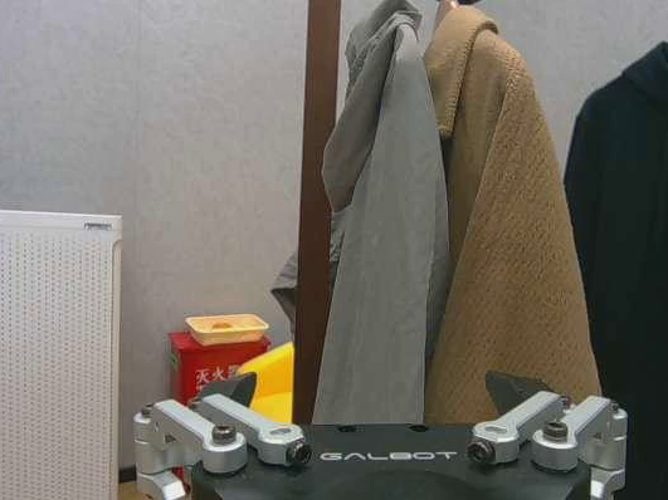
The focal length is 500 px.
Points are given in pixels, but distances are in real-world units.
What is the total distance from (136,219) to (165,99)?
0.47m

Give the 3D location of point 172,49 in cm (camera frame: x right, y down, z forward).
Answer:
(-60.7, -75.7, 191.1)

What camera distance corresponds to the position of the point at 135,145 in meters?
1.89

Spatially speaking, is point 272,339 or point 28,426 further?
point 272,339

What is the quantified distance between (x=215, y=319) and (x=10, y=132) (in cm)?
97.0

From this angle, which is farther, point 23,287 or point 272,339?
point 272,339

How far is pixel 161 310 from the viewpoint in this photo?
6.558 feet

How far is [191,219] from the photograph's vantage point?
2013 mm

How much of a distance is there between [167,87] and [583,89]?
151.4 cm

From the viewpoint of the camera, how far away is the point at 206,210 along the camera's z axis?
6.684 feet

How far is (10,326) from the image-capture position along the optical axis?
1.42 meters

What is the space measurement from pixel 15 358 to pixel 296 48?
5.050 ft

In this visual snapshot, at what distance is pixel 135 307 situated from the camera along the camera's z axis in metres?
1.95

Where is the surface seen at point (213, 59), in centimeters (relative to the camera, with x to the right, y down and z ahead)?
(-47.2, -74.6, 198.1)

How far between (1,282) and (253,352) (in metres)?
0.89

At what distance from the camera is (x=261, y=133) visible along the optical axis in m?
2.10

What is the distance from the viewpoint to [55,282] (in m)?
1.46

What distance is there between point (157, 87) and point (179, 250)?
2.057ft

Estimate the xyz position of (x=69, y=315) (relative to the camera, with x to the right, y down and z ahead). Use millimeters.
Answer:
(-790, 199, 1491)

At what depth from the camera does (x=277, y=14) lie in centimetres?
207.1
